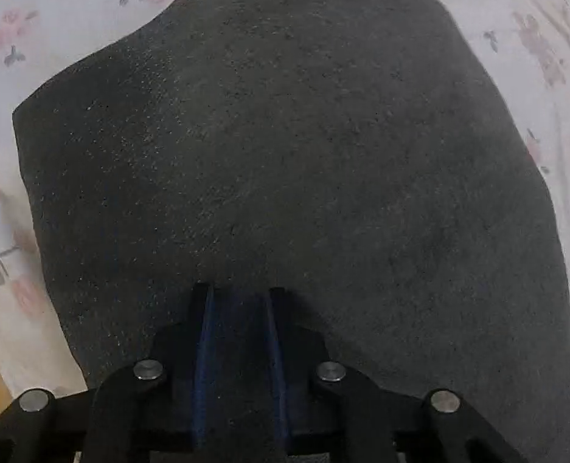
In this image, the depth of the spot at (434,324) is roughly 5.1 in.
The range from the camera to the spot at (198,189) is 5.1 in.
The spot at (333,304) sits 4.8 in from the camera.
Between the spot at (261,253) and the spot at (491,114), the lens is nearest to the spot at (261,253).
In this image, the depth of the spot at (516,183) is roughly 5.5 in.
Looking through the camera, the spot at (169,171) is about 5.2 in away.
